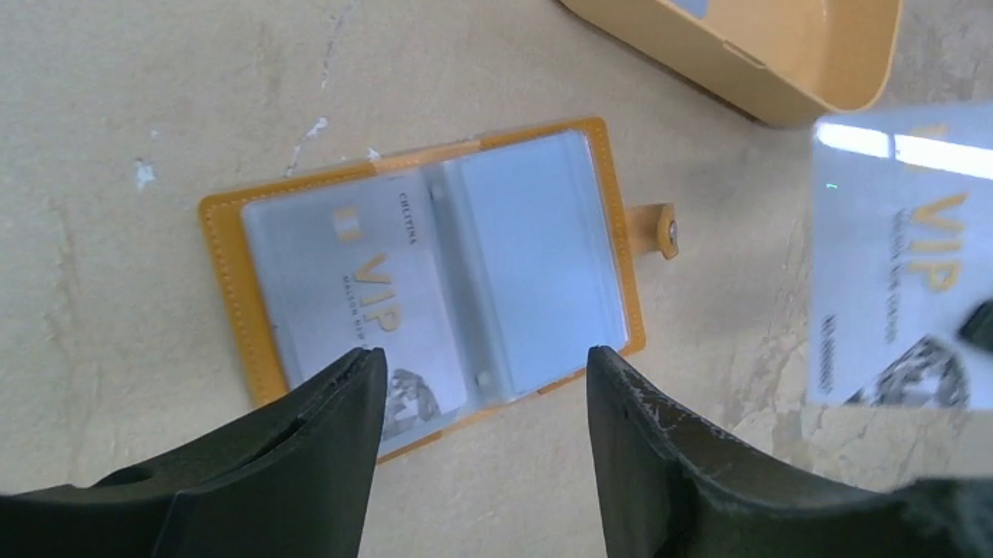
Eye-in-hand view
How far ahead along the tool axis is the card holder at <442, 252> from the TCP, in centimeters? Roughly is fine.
Close to 7 centimeters.
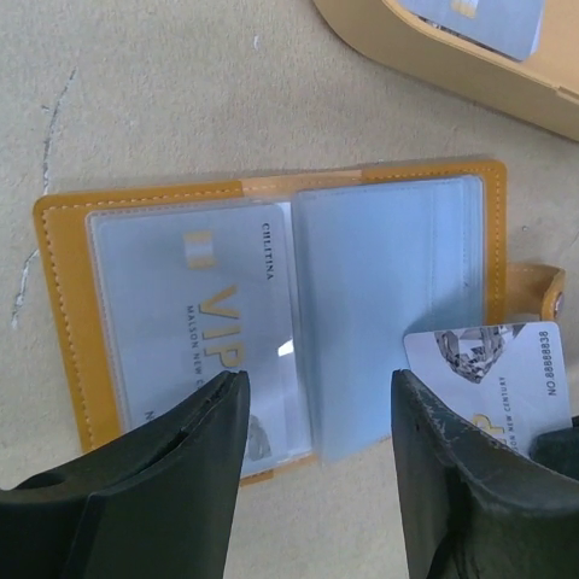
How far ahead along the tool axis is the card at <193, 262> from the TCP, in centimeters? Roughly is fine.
Close to 3 centimeters.
